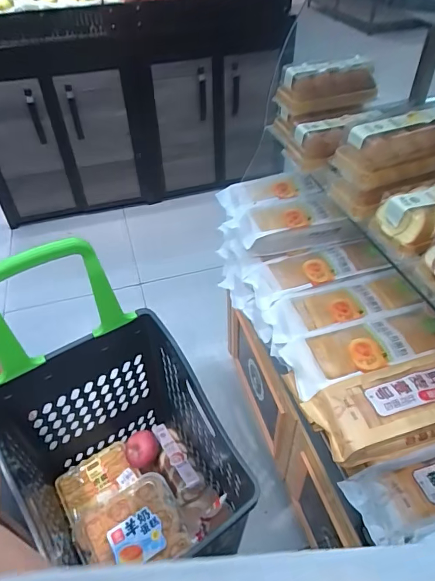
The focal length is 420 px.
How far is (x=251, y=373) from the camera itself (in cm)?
130.2

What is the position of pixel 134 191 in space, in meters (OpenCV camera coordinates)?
(-0.563, -0.665, 2.812)

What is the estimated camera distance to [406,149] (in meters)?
0.707

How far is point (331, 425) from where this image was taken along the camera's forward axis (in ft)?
2.298

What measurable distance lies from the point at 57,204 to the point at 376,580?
9.267 ft

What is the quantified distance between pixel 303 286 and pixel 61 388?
0.581m

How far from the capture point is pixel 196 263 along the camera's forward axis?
7.397ft

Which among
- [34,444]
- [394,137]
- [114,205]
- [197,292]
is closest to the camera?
[394,137]

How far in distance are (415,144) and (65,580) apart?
759 millimetres

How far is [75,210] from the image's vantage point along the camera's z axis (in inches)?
107.83

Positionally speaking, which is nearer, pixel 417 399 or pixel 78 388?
pixel 417 399

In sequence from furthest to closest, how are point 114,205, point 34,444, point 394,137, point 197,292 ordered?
1. point 114,205
2. point 197,292
3. point 34,444
4. point 394,137

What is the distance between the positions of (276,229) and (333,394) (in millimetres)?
424

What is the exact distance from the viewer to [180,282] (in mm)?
2160

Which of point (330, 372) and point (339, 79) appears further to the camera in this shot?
point (339, 79)

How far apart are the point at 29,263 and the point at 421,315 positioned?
2.587 ft

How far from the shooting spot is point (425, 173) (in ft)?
2.436

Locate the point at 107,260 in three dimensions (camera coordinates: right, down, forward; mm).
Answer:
(-585, -157, 2209)

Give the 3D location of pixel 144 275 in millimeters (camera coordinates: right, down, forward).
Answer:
(-380, -77, 2157)

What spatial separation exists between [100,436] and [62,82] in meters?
2.184

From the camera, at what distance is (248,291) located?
1048mm

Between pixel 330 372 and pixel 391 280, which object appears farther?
pixel 391 280

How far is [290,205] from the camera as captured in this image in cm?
106.4
